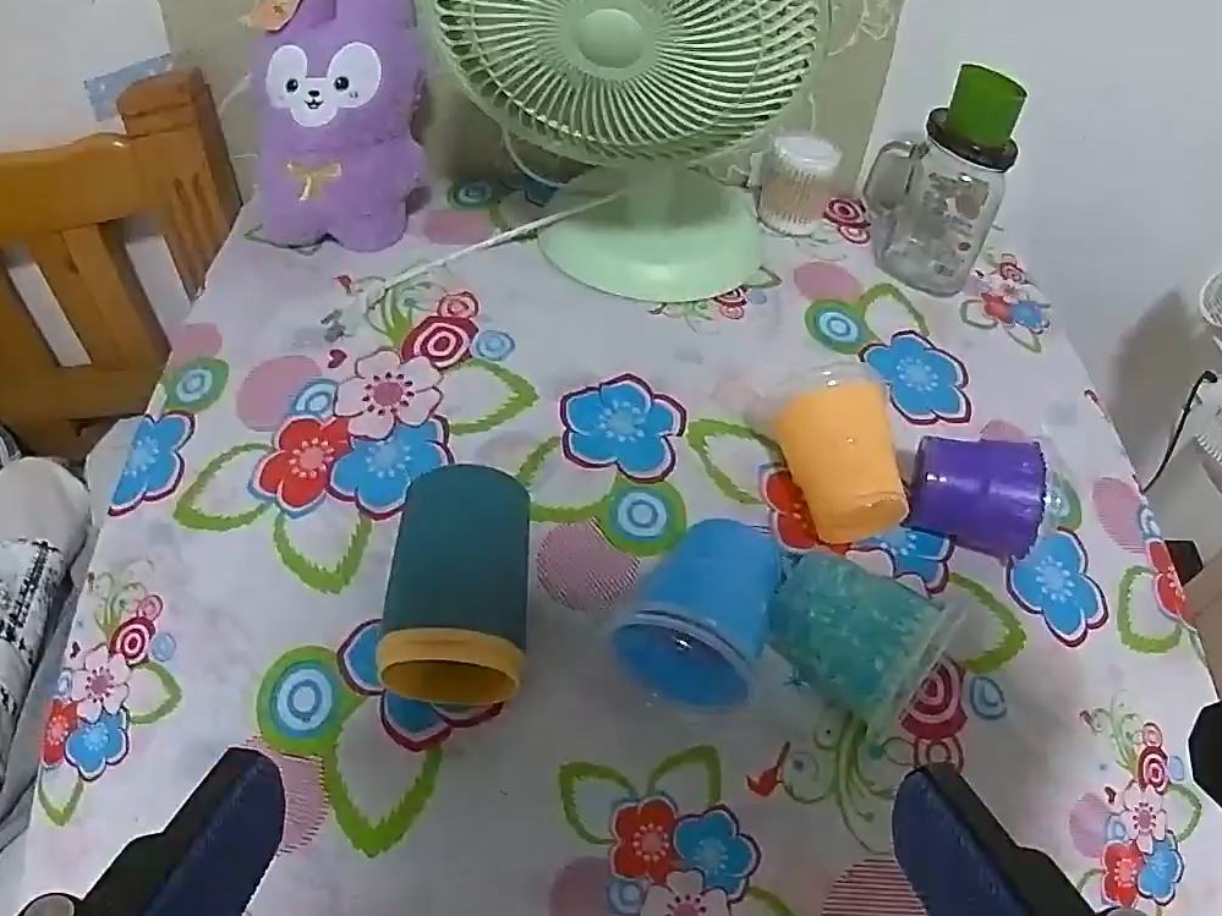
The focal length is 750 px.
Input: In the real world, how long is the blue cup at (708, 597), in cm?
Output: approx. 9.3 cm
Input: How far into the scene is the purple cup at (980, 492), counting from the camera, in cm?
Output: approx. 37.6 cm
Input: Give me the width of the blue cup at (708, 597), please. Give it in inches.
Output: approx. 2.4 in
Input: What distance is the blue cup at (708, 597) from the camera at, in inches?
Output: approx. 12.6 in
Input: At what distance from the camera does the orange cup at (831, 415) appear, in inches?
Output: approx. 15.2 in
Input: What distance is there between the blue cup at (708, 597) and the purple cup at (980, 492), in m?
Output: approx. 0.182 m
